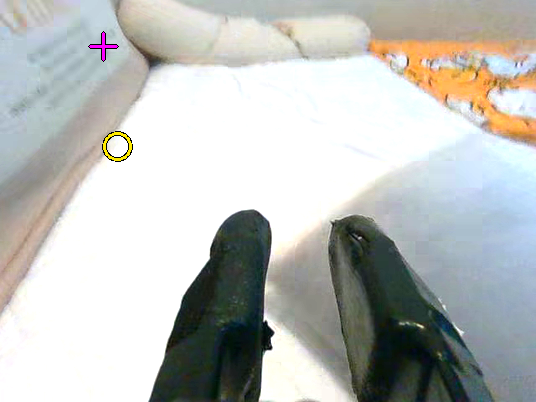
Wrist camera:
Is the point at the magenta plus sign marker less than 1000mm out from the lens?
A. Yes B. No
A
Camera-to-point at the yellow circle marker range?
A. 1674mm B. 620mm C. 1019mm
B
